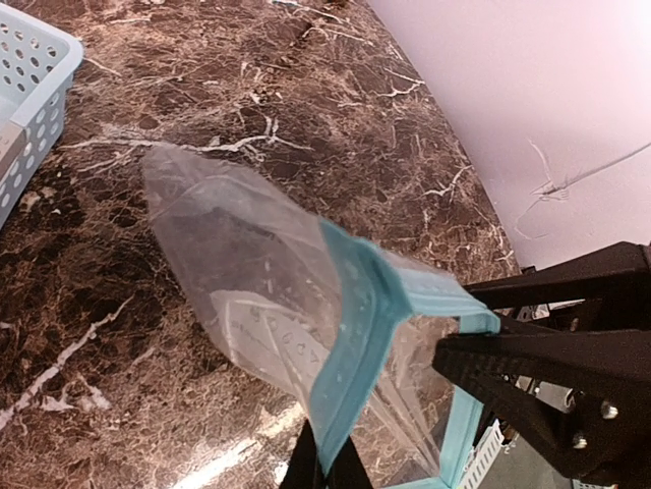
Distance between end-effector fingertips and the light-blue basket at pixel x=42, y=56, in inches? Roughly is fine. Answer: Looks like 10 in.
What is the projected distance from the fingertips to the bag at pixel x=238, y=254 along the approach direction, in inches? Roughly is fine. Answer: Approximately 6 in.
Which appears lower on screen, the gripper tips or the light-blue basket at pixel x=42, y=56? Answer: The gripper tips are lower in the image.
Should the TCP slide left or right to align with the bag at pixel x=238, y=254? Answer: Left, that's it.
